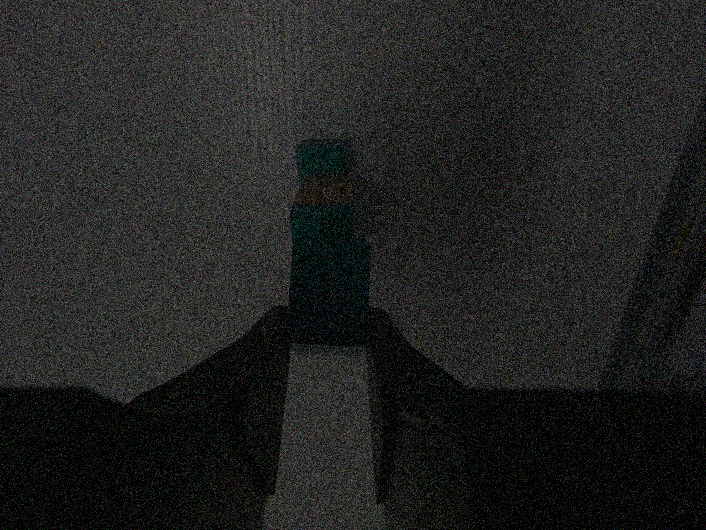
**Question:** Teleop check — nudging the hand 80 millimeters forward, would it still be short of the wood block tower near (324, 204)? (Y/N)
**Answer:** N.

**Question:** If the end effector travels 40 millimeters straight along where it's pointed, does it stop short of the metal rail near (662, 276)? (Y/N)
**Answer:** Y.

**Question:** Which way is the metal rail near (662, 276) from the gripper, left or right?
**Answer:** That's right.

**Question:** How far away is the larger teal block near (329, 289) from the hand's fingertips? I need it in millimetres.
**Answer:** I estimate 11 millimeters.

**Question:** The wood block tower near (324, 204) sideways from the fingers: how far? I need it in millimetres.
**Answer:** 3 millimeters left.

